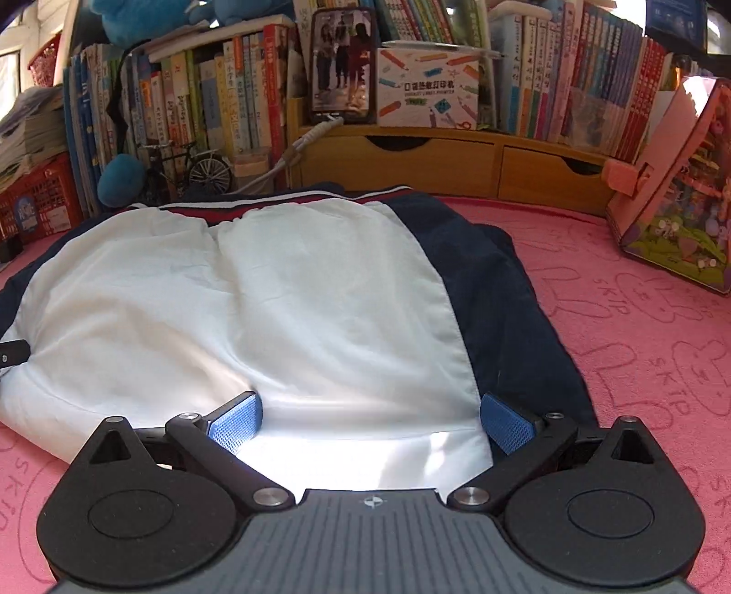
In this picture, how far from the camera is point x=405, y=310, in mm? 172 millimeters
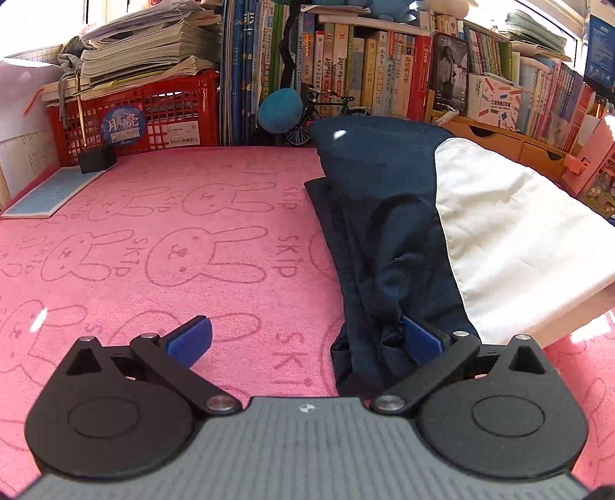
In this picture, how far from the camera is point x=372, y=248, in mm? 158 millimeters
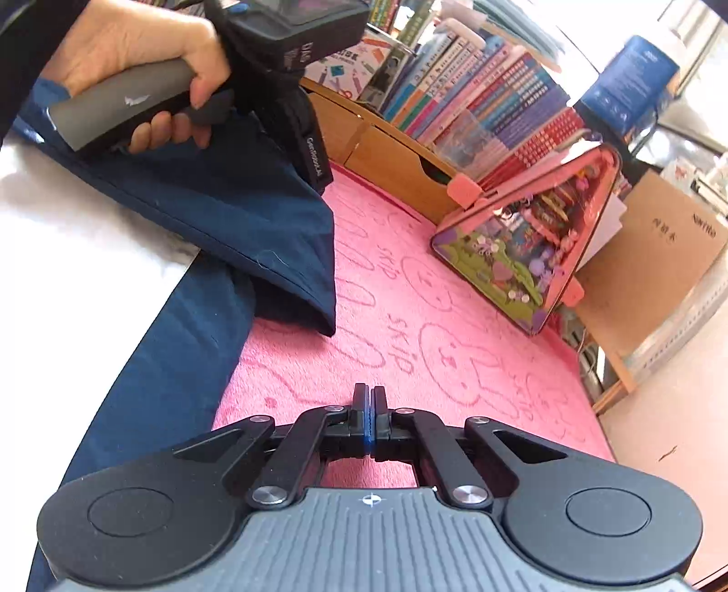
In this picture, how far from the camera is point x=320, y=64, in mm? 347 millimeters
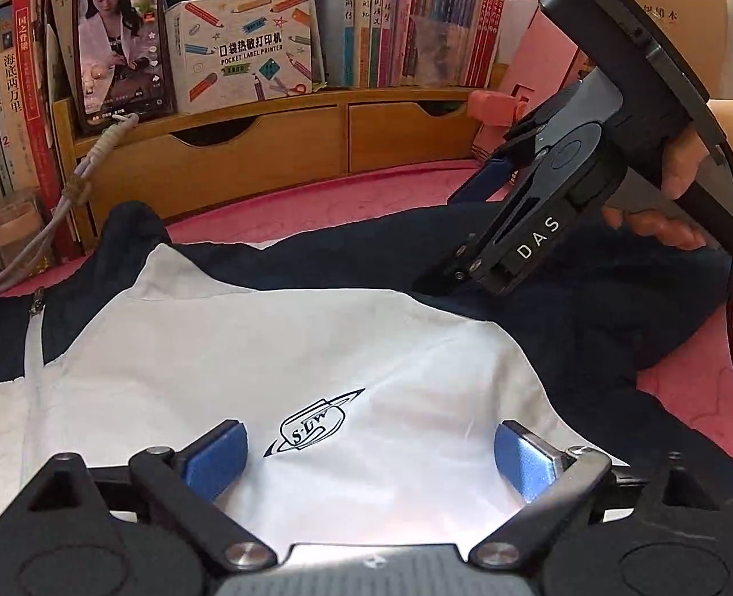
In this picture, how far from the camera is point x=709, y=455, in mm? 117 millimeters
